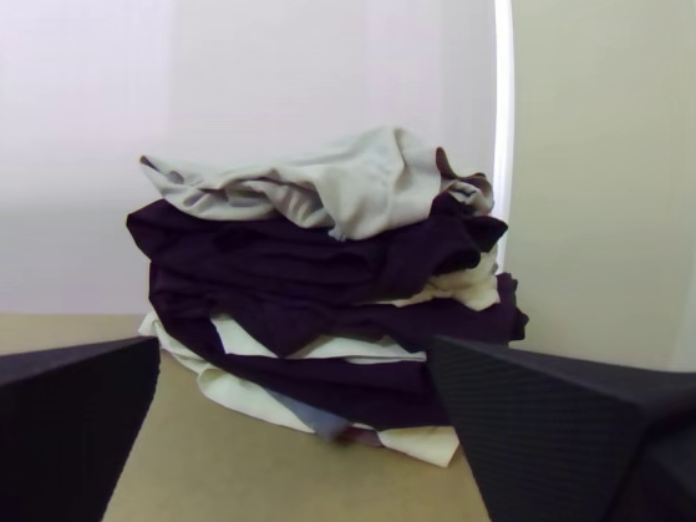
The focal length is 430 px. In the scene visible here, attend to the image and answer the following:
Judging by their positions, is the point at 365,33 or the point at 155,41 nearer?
the point at 155,41

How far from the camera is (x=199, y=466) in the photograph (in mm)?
262

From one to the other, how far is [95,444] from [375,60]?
0.674 meters

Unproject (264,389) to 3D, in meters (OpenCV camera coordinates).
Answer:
(-0.066, 0.105, 0.332)

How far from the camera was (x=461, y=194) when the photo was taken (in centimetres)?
31.0

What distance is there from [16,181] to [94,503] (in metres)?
0.651

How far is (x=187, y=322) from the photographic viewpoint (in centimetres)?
35.7

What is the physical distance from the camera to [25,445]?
0.047 metres

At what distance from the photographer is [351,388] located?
283 mm

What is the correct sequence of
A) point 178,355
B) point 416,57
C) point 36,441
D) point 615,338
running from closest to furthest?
1. point 36,441
2. point 178,355
3. point 615,338
4. point 416,57

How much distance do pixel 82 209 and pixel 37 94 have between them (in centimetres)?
19.9

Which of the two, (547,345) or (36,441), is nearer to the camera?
(36,441)

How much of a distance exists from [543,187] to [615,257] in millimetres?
194

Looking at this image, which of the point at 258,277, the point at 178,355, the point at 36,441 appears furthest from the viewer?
the point at 178,355

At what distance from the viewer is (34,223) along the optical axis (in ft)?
1.713

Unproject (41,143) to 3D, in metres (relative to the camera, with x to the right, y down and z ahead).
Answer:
(-0.456, -0.173, 0.504)

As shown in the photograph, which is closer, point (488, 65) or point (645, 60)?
point (645, 60)

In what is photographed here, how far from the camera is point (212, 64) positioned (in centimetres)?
55.7

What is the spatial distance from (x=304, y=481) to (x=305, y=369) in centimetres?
8.1

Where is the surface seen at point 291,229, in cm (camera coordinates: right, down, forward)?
(-4.2, -2.3, 32.0)

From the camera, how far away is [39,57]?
0.464 meters

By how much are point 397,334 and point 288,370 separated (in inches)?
3.44

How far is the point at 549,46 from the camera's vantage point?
1.892 feet
